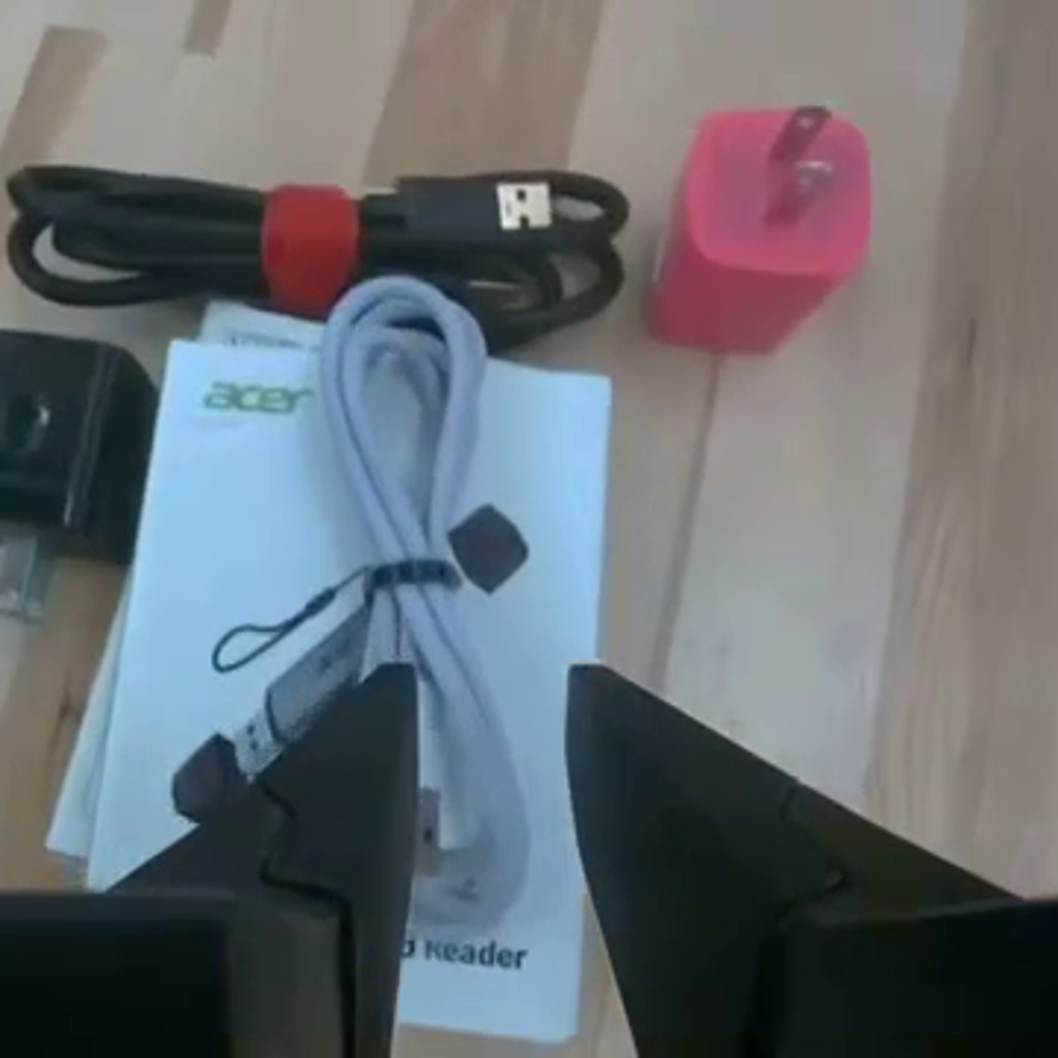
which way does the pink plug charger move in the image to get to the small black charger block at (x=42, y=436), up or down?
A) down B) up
A) down
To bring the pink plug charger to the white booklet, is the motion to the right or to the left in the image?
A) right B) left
B) left
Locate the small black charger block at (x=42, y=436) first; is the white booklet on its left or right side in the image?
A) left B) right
B) right
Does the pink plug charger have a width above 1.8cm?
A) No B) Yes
B) Yes
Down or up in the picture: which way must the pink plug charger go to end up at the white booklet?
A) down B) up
A) down
